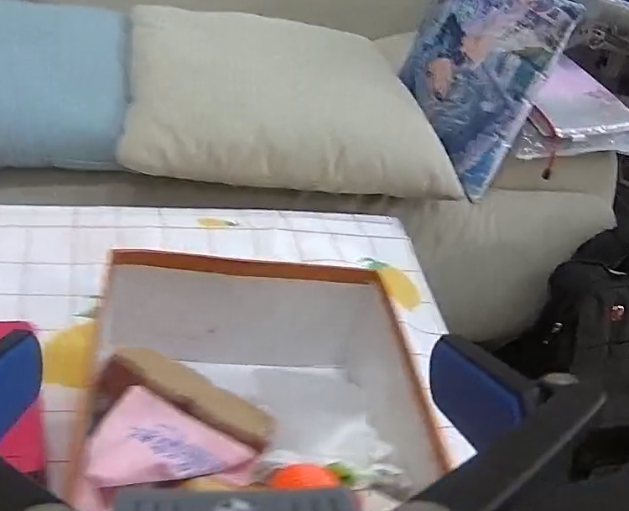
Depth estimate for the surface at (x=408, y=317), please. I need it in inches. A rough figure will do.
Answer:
26 in
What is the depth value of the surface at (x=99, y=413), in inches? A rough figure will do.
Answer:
14 in
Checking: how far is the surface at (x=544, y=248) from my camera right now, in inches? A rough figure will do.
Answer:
38 in
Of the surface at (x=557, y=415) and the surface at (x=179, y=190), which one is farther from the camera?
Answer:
the surface at (x=179, y=190)
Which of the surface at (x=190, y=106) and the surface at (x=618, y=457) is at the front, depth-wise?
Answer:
the surface at (x=618, y=457)
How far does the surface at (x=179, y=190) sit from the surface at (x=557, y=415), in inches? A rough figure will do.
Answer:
28 in
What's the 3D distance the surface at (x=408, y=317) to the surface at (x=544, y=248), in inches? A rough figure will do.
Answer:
16 in
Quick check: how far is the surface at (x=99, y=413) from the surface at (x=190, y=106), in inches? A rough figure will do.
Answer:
18 in
